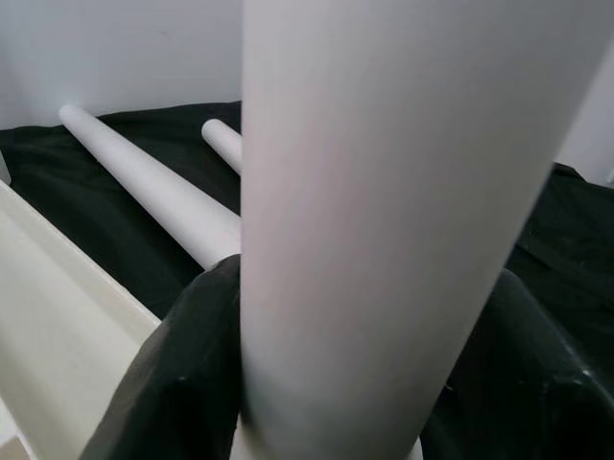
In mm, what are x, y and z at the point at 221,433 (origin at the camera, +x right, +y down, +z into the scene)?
(-13, 33, 61)

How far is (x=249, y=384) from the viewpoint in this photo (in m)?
0.066

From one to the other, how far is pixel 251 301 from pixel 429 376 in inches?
1.19

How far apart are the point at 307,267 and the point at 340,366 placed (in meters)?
0.016

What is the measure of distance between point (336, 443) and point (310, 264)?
0.033 meters

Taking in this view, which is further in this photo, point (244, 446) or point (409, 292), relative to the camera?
point (244, 446)

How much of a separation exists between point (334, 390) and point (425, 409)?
0.065 feet

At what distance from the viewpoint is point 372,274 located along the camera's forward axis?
5.1 centimetres

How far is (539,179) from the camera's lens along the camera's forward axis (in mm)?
54

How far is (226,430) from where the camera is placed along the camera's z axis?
62mm

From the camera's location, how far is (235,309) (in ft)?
0.216

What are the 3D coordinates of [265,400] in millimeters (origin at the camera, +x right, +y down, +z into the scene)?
(-7, 29, 64)

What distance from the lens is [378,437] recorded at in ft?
0.211

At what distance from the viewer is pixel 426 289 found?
0.053 m

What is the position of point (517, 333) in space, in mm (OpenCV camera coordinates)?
(33, 17, 60)

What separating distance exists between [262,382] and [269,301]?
0.052 ft

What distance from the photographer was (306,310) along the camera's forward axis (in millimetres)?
54

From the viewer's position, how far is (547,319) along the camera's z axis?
0.206 feet

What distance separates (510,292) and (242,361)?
0.048m

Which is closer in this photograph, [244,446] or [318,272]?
[318,272]
